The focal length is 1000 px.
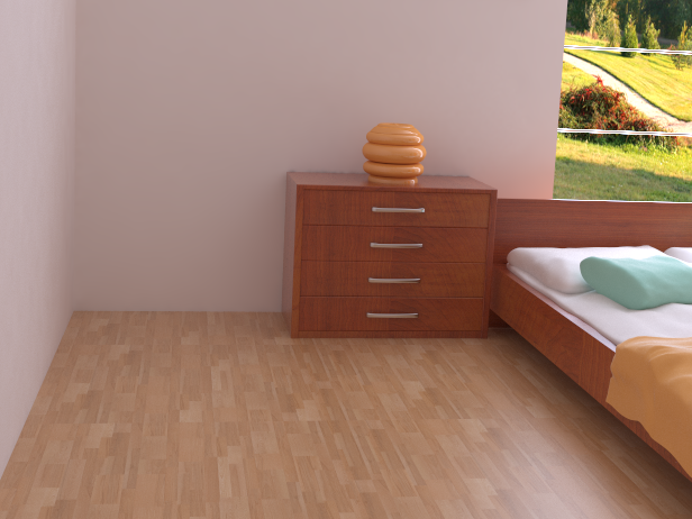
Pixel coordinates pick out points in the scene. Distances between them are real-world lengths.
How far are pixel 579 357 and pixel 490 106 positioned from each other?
1.46m

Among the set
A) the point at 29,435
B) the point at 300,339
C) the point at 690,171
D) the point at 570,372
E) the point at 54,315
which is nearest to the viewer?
the point at 29,435

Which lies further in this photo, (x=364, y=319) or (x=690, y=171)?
(x=690, y=171)

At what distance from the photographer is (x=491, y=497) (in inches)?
104

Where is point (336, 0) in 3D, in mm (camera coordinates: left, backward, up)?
(40, -4151, 1093)

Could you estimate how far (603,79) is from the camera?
6559 millimetres

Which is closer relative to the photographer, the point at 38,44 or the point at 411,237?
the point at 38,44

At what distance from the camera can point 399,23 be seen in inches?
166

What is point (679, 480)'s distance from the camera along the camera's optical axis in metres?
2.81

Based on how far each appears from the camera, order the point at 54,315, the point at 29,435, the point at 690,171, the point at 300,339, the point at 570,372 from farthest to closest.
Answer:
1. the point at 690,171
2. the point at 300,339
3. the point at 54,315
4. the point at 570,372
5. the point at 29,435

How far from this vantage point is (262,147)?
4231 millimetres

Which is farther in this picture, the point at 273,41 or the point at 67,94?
the point at 273,41

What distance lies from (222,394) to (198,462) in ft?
1.81

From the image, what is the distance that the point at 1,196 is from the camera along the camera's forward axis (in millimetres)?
2497

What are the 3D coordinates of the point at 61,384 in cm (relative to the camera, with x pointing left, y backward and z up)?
(95, -334, -41)

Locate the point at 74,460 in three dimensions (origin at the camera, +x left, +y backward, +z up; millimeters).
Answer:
(741, -2752, -546)

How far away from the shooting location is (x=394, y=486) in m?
2.68

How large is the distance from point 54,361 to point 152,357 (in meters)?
0.34

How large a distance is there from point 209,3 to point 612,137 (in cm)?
349

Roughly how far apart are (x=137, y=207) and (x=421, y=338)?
4.31 ft

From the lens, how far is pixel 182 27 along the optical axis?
4.08 meters

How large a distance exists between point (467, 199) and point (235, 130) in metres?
1.03

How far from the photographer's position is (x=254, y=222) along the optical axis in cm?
429
